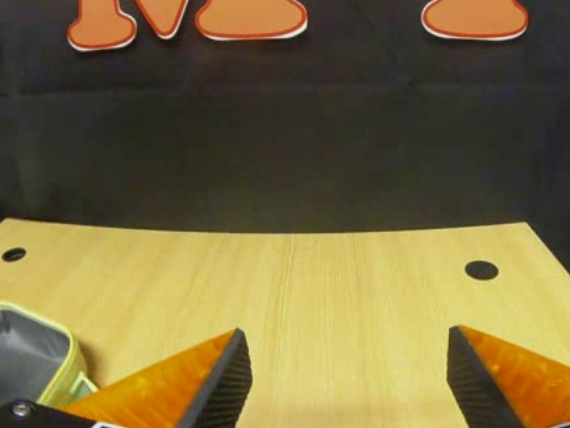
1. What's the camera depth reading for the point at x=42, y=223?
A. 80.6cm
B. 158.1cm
A.
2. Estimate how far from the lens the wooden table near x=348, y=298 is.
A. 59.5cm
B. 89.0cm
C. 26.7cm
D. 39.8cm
A.
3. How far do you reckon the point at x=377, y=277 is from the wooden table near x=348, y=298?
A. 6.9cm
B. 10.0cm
A.
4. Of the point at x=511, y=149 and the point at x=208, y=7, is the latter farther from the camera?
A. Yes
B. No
B.
